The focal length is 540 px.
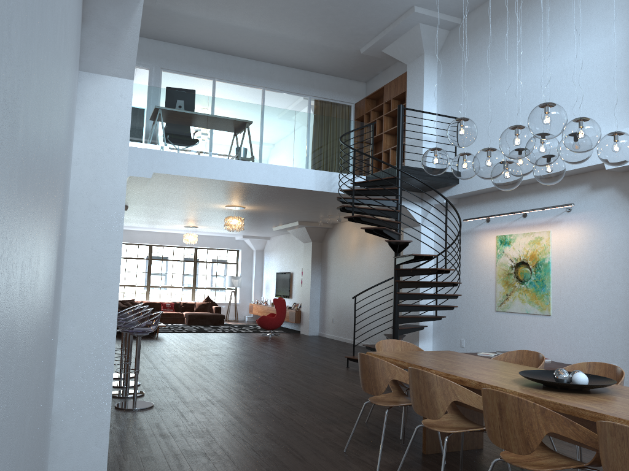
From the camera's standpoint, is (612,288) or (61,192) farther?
(612,288)

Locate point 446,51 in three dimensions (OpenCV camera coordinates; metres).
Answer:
(2.51, -3.49, 10.34)

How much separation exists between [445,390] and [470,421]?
1.99 feet

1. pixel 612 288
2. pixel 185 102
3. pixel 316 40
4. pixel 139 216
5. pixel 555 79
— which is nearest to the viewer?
pixel 612 288

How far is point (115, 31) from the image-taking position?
303 cm

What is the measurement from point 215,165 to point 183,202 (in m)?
2.99

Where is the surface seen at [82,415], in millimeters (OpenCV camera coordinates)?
(-1284, 995, 3007)

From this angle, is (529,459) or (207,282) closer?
(529,459)

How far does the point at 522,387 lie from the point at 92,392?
8.64 ft

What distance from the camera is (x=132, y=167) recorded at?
27.0 ft

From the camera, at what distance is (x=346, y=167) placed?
9.71 metres

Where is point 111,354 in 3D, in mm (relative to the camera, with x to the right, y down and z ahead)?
(-1151, 677, 3089)

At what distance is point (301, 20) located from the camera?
33.8 ft

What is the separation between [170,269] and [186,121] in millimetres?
11307

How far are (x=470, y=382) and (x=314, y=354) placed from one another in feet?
23.4

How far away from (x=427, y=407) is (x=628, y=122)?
515 cm

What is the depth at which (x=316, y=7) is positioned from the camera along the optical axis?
9.77m

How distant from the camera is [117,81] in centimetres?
320

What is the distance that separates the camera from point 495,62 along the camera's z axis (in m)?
9.07

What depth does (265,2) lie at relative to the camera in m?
9.67

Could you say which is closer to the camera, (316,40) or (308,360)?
(308,360)

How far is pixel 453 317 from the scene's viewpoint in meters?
9.63

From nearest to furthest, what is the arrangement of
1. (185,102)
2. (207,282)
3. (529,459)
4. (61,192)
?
1. (61,192)
2. (529,459)
3. (185,102)
4. (207,282)
